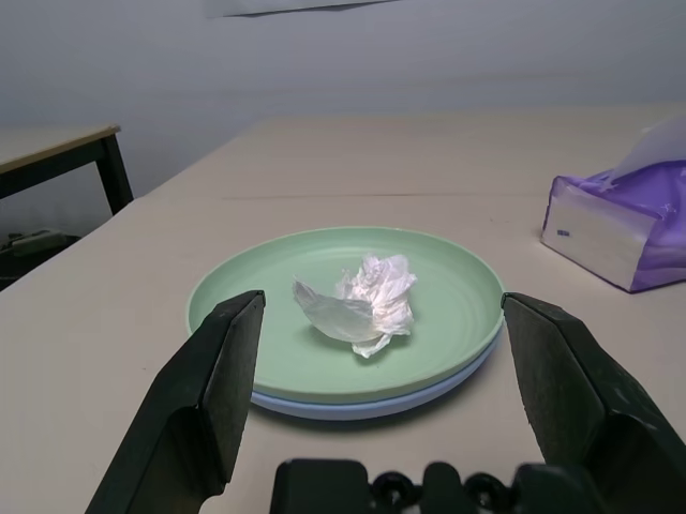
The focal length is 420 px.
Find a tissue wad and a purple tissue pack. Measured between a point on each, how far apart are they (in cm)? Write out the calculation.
Tissue wad: pixel (368, 311), depth ~ 22.1 cm
Purple tissue pack: pixel (615, 222), depth ~ 28.6 cm
Difference in the image plane ~ 18.1 cm
Depth difference = 28.6 - 22.1 = 6.5 cm
Distance = sqrt(difference in the image plane**2 + depth difference**2) = sqrt(18.1**2 + 6.5**2) = 19.2 cm
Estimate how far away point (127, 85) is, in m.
1.488
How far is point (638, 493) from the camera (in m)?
0.067
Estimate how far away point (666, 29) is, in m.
1.220
